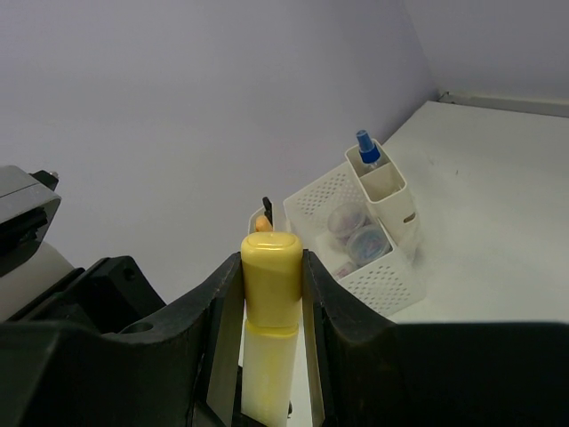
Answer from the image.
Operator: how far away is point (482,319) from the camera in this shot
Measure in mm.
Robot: 370 mm.
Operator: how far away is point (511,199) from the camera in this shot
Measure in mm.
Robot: 440 mm.
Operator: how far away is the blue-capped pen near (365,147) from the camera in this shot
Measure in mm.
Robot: 422 mm.
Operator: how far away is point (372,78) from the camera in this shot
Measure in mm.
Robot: 633 mm.
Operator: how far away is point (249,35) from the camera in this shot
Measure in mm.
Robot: 520 mm.
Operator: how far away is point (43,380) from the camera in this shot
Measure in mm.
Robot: 31 mm.
